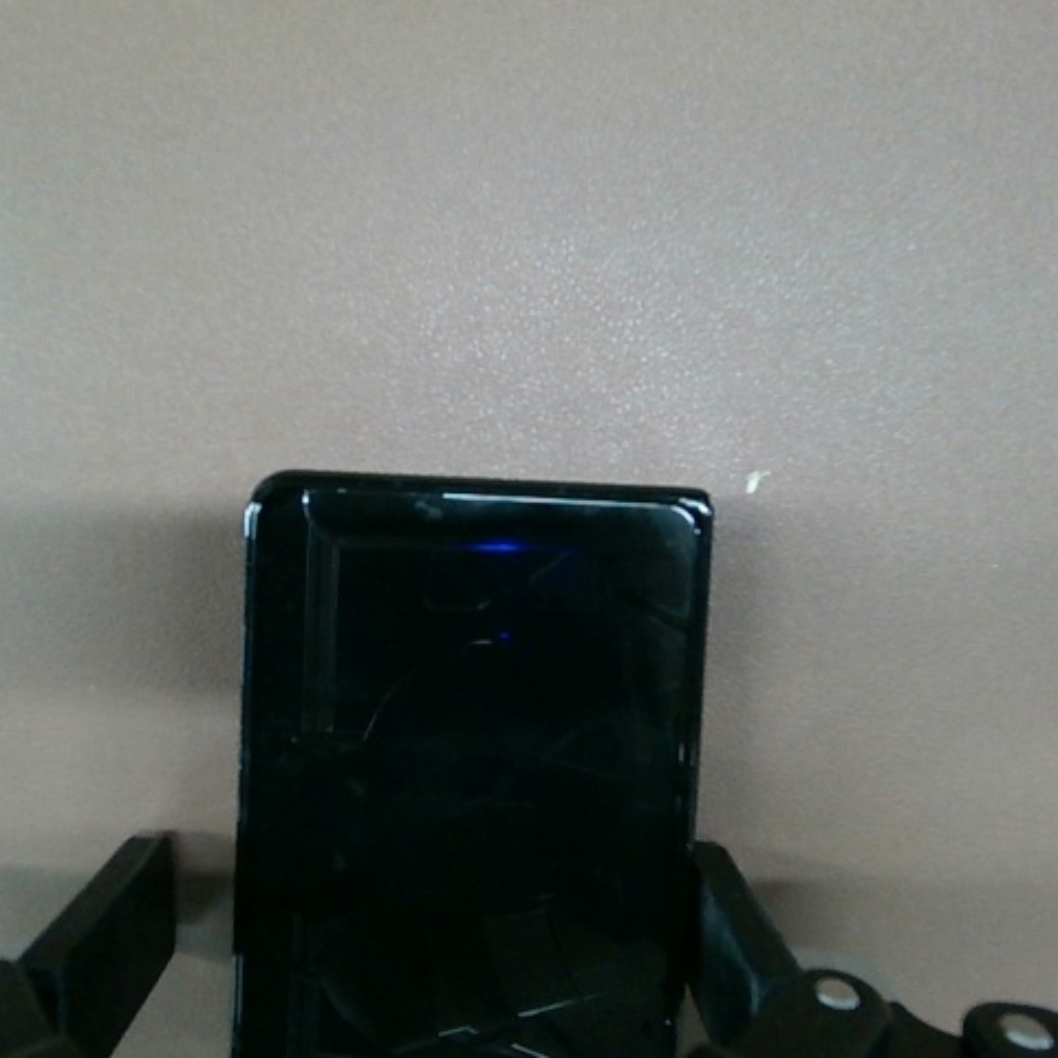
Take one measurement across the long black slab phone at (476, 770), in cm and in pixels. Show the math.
Real size ≈ 6.8 cm
Edges: (240, 763), (696, 777)
Size in the image = sqrt((696 - 240)^2 + (777 - 763)^2) = 456 px
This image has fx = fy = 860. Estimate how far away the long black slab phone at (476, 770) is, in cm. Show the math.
Distance = focal length * real size / size in the image = 860 * 6.8 / 456 = 12.8 cm
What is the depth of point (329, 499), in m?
0.124
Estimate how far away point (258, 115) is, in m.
0.132
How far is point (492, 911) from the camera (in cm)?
12.7
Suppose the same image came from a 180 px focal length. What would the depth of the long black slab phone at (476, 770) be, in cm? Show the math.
Distance = focal length * real size / size in the image = 180 * 6.8 / 456 = 2.7 cm
